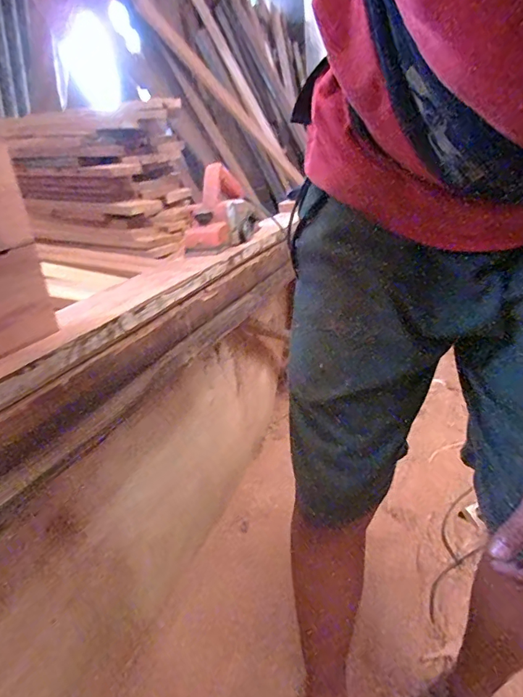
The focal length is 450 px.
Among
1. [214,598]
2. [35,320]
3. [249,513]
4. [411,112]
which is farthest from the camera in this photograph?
[249,513]

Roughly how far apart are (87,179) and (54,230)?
166 mm

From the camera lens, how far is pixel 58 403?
0.492 metres

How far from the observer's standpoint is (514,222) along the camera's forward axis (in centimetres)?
44.6

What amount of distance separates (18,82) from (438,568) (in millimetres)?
2628

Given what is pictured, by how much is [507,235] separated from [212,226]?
58.9 cm

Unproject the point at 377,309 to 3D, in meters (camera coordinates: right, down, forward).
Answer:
(0.125, -0.042, 0.493)

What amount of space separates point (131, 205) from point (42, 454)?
89.9cm

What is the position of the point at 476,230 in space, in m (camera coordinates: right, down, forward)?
(0.213, -0.118, 0.459)

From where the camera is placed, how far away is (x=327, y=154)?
0.506 meters

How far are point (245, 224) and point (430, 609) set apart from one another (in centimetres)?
89.5

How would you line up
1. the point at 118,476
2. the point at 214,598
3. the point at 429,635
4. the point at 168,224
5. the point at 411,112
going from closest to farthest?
the point at 411,112, the point at 118,476, the point at 429,635, the point at 214,598, the point at 168,224

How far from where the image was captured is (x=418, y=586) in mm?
997

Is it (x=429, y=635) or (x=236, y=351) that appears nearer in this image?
(x=429, y=635)

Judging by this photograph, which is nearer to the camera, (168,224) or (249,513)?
(249,513)

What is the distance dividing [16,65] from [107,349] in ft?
7.383

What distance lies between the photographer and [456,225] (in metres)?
0.465

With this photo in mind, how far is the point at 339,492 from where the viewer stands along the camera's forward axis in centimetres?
51.3

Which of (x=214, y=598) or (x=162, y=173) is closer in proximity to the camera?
(x=214, y=598)

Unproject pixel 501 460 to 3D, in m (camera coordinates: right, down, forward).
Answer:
(0.235, 0.110, 0.452)

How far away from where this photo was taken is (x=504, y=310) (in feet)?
1.495

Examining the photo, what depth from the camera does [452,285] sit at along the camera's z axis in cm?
47.2

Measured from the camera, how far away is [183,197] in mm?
1442
